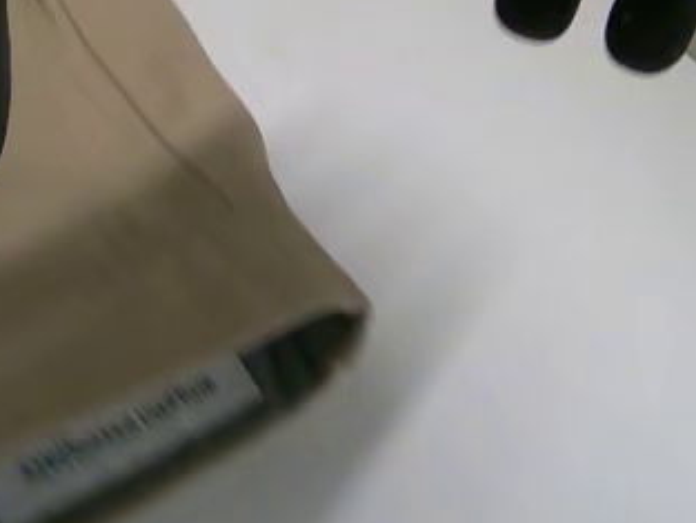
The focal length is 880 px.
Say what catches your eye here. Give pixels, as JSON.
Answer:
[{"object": "white label", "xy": [132, 450]}]

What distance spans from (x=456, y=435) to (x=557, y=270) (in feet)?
0.34

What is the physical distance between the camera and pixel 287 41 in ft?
1.24

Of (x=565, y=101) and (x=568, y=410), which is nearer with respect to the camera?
(x=568, y=410)

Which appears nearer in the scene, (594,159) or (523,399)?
(523,399)

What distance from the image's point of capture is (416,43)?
428mm

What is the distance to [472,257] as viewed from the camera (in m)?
0.36

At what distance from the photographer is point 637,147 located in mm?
474

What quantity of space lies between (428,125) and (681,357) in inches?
5.89

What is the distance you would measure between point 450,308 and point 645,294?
113mm

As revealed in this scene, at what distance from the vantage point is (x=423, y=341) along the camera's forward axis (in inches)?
12.97

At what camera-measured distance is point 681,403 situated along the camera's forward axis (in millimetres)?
377

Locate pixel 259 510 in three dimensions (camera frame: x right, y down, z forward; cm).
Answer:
(-2.6, 7.2, 26.7)

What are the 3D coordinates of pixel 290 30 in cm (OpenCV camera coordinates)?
(-2.6, -10.3, 38.3)

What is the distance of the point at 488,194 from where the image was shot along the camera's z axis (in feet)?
1.27

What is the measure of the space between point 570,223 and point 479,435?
0.13 meters

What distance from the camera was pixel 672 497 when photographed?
1.144 feet

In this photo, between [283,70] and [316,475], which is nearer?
[316,475]
